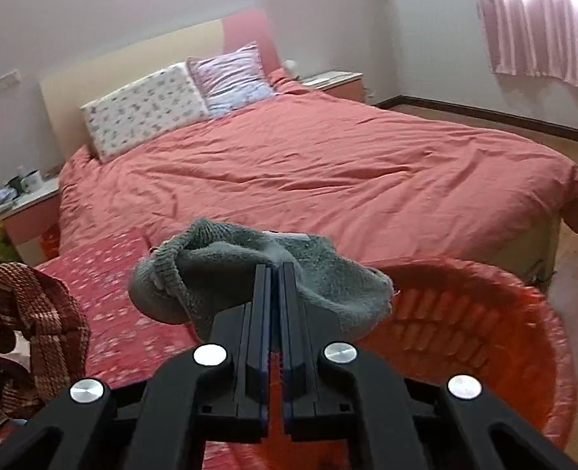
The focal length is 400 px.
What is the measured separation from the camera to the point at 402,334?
0.416m

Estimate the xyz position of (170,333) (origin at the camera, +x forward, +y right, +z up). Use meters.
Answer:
(0.358, -0.110, -0.095)

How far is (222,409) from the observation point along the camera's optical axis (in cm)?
6.9

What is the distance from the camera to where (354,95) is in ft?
7.994

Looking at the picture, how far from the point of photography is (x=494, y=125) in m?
2.338

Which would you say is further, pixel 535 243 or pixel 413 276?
pixel 535 243

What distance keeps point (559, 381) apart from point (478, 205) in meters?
0.697

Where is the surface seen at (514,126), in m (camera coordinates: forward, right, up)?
(2.238, 1.487, 0.659)

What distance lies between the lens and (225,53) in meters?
2.210

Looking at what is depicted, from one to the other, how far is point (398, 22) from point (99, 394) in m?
3.228

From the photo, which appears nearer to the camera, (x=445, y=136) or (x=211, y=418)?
(x=211, y=418)

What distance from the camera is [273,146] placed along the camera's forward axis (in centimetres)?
152.3

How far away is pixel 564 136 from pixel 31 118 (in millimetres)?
3183

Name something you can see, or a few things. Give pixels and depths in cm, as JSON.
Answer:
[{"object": "pink bed", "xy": [341, 165], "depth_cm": 120.3}, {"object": "orange basket", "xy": [482, 326], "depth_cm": 34.9}, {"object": "grey sock", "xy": [212, 274], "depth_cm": 11.8}]

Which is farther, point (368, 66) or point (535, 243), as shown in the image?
point (368, 66)

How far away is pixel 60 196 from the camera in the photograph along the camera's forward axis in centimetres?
164.9

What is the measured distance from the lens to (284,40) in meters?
2.454

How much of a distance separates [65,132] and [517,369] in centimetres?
230.7
